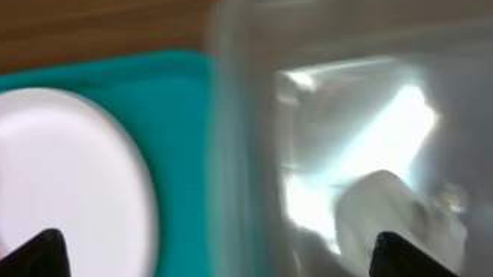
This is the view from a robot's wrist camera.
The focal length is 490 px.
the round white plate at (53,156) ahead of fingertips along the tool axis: 19.8 centimetres
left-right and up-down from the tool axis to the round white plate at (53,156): 11.0 centimetres left; 10.9 centimetres down
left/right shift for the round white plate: 11.0 centimetres left
